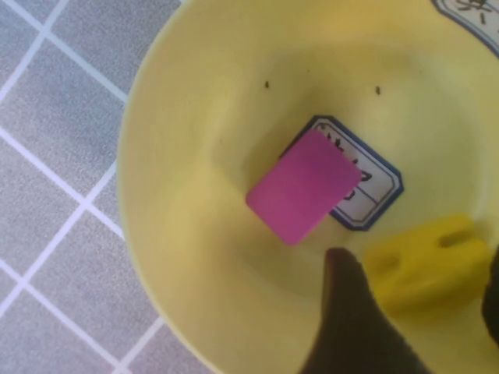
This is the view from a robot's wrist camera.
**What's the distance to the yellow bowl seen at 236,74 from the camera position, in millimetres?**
About 152 millimetres

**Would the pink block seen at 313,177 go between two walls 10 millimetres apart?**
Nope

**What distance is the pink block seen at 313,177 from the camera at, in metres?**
About 0.147 metres

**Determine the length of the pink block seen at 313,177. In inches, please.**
About 1.3 inches

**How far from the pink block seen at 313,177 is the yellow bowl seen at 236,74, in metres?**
About 0.041 metres

